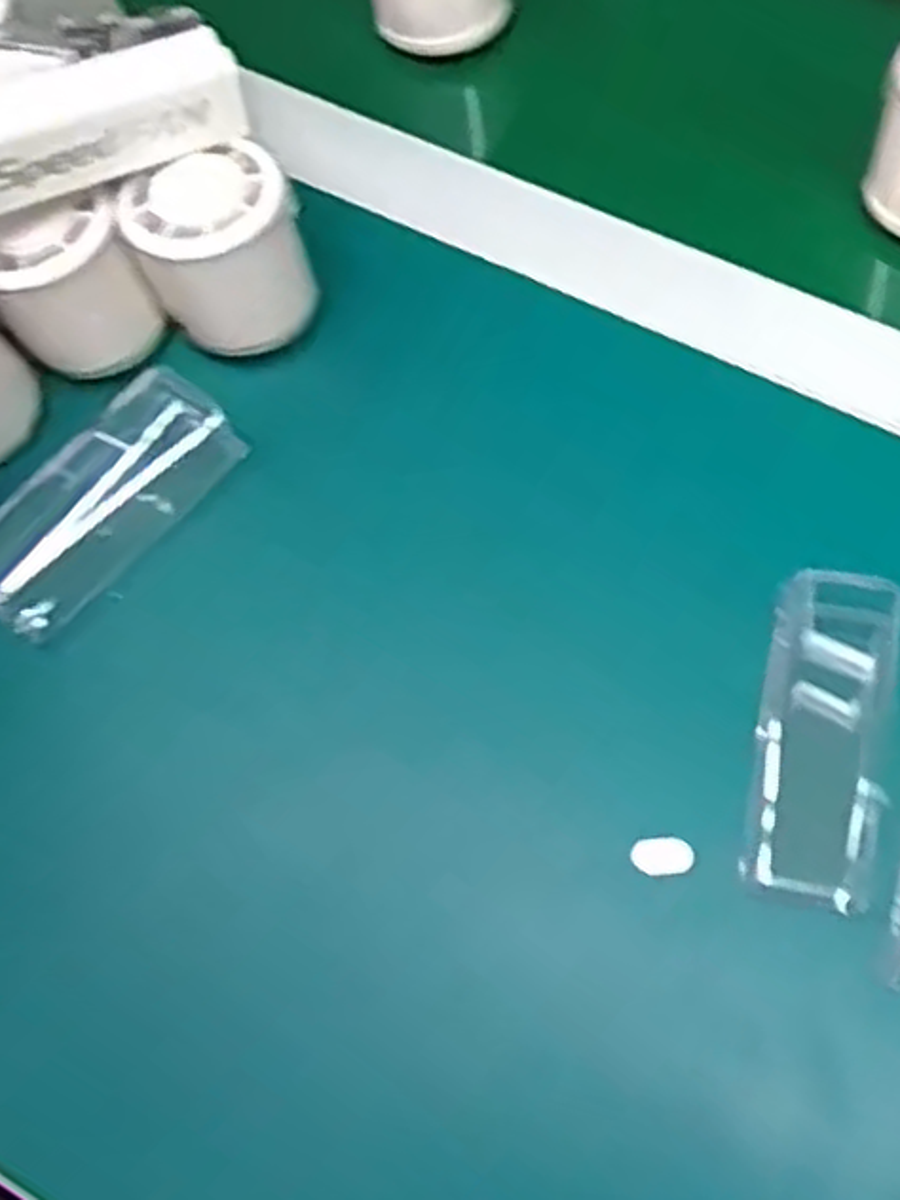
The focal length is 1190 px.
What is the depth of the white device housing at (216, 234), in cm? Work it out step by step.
Edge pixels: (181, 156), (265, 355)
Real size ≈ 7.8 cm
Size in pixels = sqrt((265 - 181)^2 + (355 - 156)^2) = 216 px
Distance from the camera = focal length * real size / size in pixels = 1190 * 7.8 / 216 = 43.0 cm
